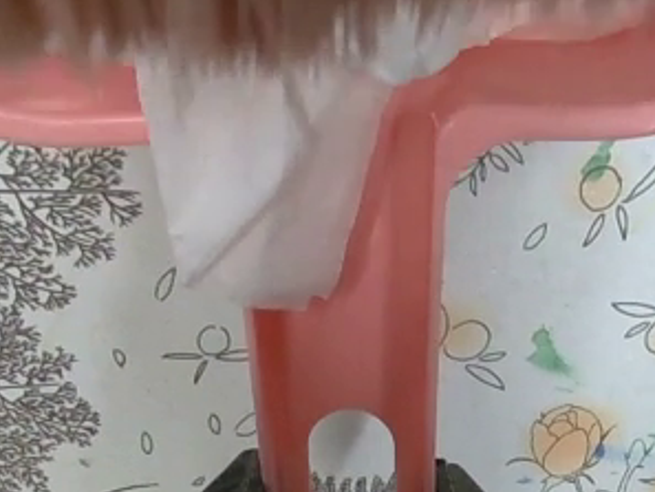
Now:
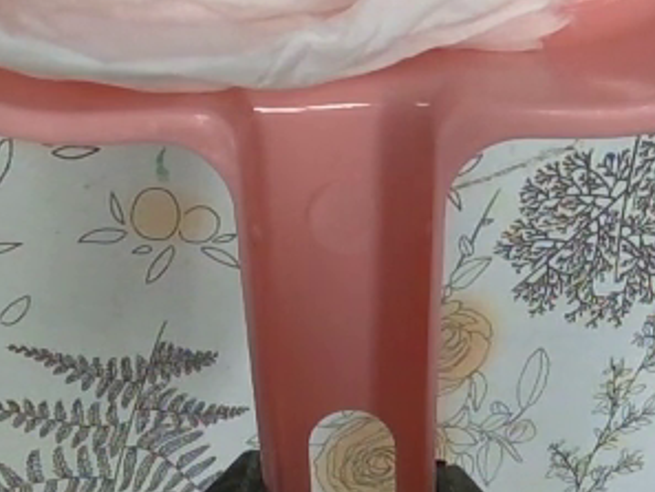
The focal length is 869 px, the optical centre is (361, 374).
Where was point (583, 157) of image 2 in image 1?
out of view
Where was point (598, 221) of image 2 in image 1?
out of view
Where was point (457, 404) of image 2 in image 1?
out of view
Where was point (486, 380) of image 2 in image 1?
out of view
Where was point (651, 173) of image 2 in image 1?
out of view
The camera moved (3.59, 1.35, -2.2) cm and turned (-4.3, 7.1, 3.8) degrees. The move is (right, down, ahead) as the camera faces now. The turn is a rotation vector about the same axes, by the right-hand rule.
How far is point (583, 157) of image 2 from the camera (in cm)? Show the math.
Same point in image 1: out of view, so can't triangulate
Estimated depth ≈ 20.6 cm
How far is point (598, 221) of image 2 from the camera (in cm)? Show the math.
Same point in image 1: out of view, so can't triangulate
Estimated depth ≈ 21.7 cm
